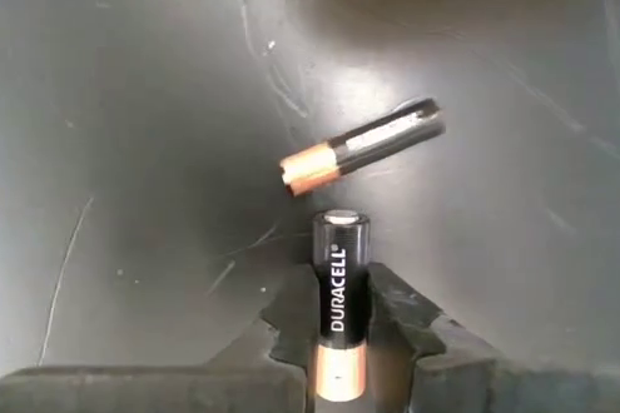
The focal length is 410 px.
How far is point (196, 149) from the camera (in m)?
0.115
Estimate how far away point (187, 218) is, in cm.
11.9
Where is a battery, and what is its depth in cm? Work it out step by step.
Position in the image: (340, 224)
Endpoints: (340, 210), (343, 400)
Size in the image = sqrt((343 - 340)^2 + (400 - 210)^2) = 190 px
Real size ≈ 4.7 cm
Distance from the camera = focal length * real size / size in the image = 410 * 4.7 / 190 = 10.1 cm
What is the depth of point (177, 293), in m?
0.125
